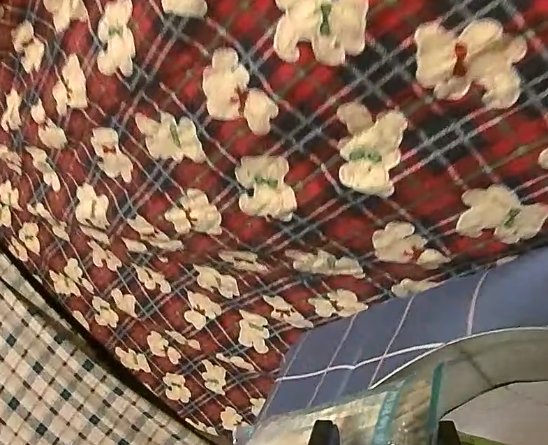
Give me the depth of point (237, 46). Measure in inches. Roughly 12.2 inches.
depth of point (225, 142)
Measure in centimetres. Looks like 37.5 centimetres.
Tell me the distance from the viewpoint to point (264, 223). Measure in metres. Estimated at 0.419 metres.
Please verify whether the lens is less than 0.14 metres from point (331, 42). no
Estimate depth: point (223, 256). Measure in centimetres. Roughly 51.0 centimetres.
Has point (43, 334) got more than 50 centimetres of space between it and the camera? yes
